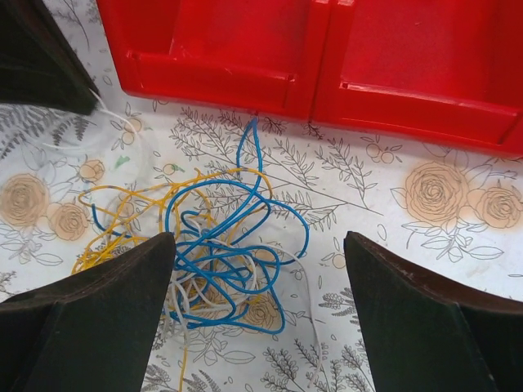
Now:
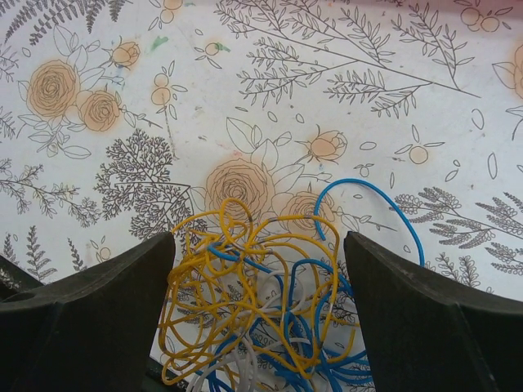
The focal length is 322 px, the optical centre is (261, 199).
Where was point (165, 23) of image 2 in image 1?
[126, 144]
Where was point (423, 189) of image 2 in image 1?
[344, 289]
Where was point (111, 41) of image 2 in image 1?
[77, 158]
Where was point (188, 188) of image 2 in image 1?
hidden
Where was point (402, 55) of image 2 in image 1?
[324, 180]
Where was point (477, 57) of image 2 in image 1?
[379, 183]
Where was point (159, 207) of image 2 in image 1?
hidden
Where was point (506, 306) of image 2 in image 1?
on the gripper
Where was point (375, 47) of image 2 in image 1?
[303, 173]
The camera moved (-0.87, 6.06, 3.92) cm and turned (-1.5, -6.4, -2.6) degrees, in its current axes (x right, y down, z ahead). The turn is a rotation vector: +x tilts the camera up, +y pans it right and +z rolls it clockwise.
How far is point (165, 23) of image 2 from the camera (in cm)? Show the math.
Same point in image 1: (126, 144)
Lens distortion: small
Corrected for the turn = (126, 144) rotated by (1.5, 6.4, 2.6) degrees = (169, 133)
Shift in y = 133 - 23 = 110 px
Pixels from centre = 133 - 199 = -66 px
Depth = (focal length * move down - pixels from centre * move ahead) / shift = (322 * 6.06 - (-66) * 3.92) / 110 = (1951.32 - (-258.72)) / 110 = 2210.04 / 110 = 20.1 cm
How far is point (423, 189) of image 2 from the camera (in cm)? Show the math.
Same point in image 1: (344, 289)
Lens distortion: small
Corrected for the turn = (344, 289) rotated by (1.5, 6.4, 2.6) degrees = (379, 288)
Shift in y = 288 - 189 = 99 px
Pixels from centre = 288 - 199 = 89 px
Depth = (focal length * move down - pixels from centre * move ahead) / shift = (322 * 6.06 - 89 * 3.92) / 99 = (1951.32 - 348.88) / 99 = 1602.44 / 99 = 16.2 cm
